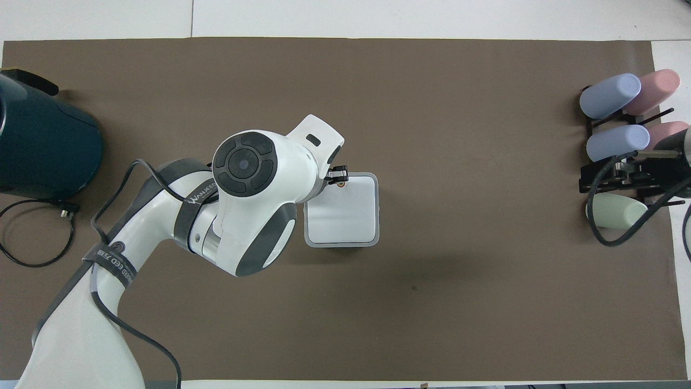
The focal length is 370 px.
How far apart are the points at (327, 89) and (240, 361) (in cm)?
65.2
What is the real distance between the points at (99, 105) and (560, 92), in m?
1.104
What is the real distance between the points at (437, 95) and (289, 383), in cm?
74.1
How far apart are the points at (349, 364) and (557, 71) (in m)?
0.840
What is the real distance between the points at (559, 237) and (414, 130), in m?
0.411
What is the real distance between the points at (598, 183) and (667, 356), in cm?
64.4
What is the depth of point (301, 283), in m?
0.841
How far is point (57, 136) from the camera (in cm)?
72.4
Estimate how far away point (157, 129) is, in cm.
87.7
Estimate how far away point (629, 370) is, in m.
0.813
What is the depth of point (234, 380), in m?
0.815
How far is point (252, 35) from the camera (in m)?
0.900
